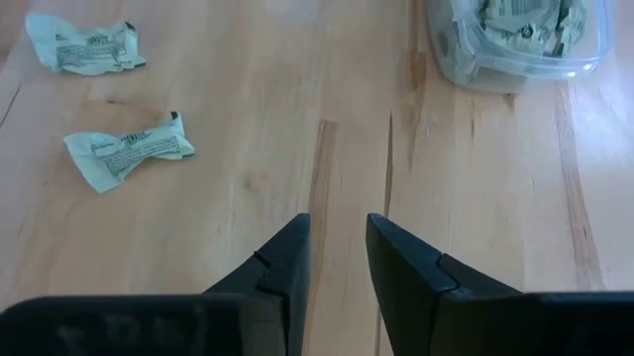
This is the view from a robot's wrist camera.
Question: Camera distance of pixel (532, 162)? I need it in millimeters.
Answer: about 206mm

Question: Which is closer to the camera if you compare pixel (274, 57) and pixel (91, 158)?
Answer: pixel (91, 158)

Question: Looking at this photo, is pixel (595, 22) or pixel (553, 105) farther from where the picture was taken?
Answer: pixel (553, 105)

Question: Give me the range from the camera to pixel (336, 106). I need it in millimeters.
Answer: about 197mm

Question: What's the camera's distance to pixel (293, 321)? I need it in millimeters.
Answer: about 72mm

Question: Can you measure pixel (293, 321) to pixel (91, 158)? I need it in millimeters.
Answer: about 143mm

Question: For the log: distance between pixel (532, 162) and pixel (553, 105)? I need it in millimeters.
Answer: about 50mm

